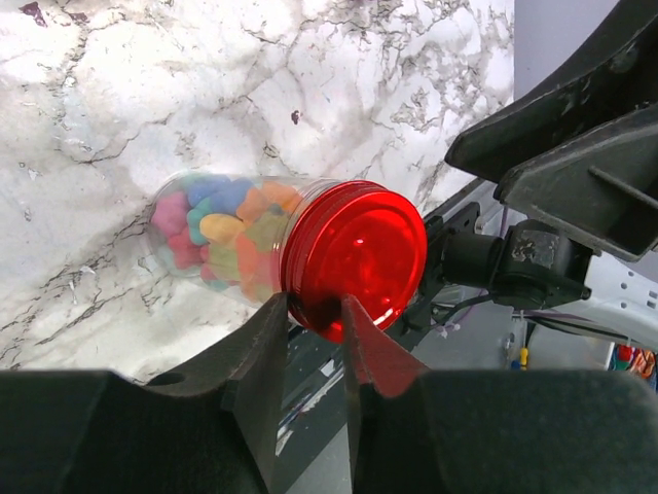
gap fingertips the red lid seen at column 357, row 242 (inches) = 1.1
